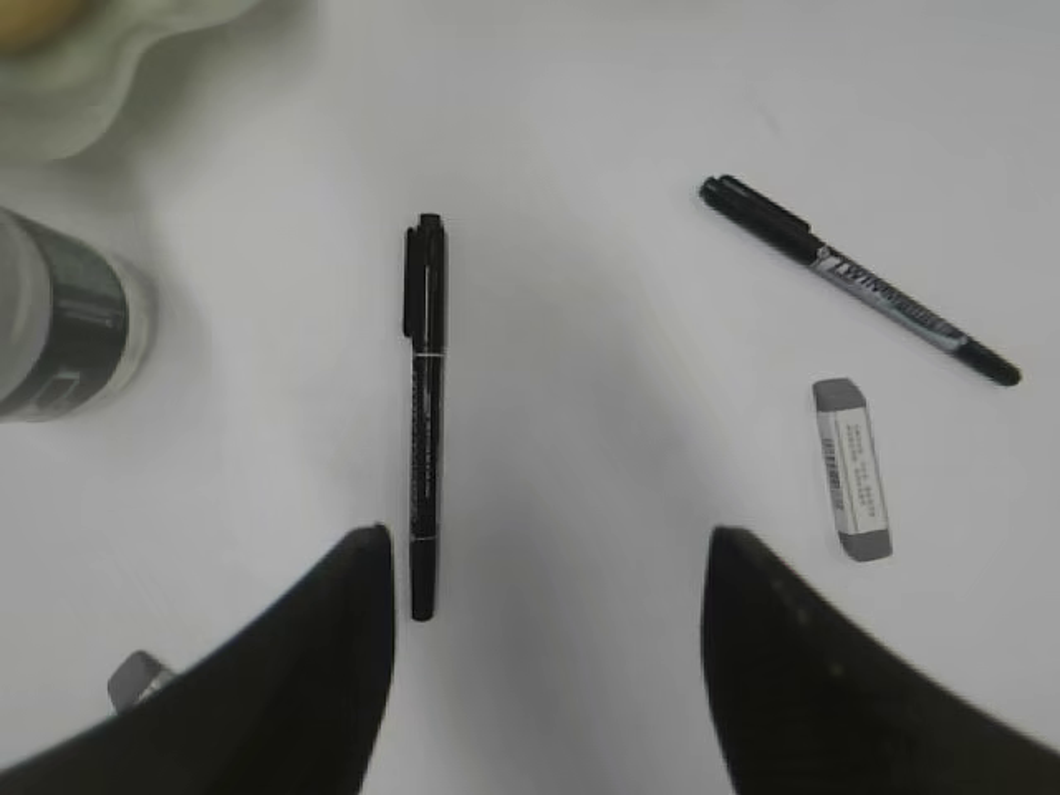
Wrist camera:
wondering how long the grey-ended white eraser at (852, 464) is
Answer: approx. 6.5 cm
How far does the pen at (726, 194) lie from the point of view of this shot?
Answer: approx. 29.2 cm
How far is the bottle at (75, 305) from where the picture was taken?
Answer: approx. 21.5 cm
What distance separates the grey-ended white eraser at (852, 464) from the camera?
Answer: approx. 29.1 cm
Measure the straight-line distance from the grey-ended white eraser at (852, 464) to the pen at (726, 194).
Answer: approx. 10.6 cm
